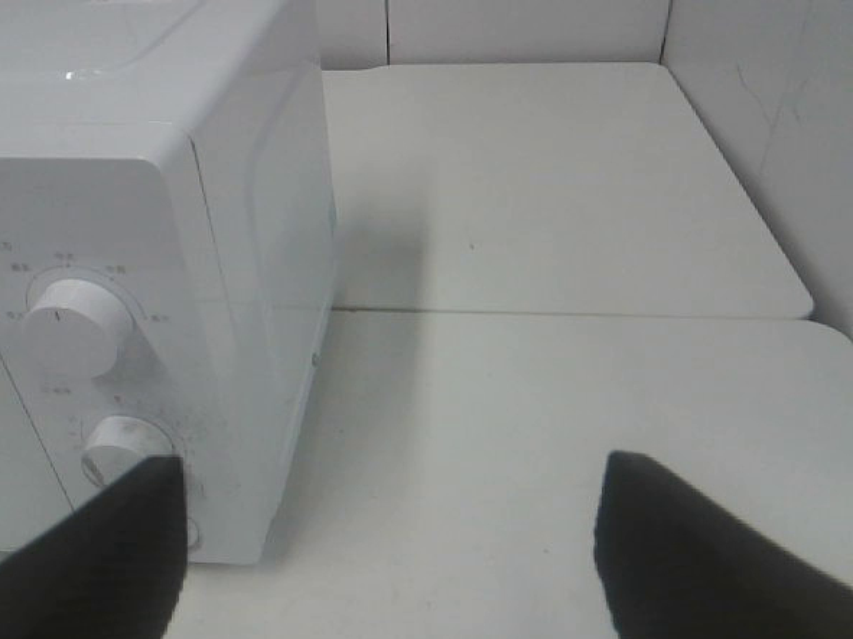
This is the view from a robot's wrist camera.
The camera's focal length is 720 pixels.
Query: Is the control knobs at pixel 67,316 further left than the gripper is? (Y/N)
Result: Y.
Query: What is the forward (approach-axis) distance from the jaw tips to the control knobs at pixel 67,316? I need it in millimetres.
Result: Around 158 mm.
